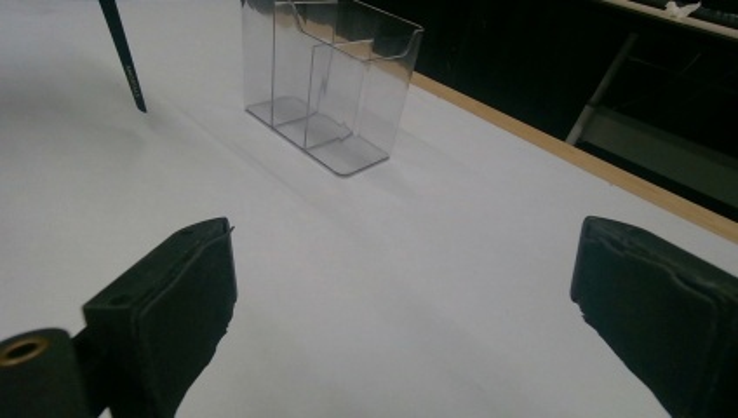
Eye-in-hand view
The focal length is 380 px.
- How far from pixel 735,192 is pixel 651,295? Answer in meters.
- Around 1.722 m, point to point.
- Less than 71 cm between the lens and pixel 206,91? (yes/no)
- yes
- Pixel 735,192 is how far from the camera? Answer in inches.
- About 50.9 in.
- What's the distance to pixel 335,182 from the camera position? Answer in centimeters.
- 27.3 cm, roughly.
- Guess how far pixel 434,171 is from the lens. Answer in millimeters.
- 310 mm from the camera.
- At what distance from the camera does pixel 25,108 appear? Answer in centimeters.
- Estimated at 26.8 cm.
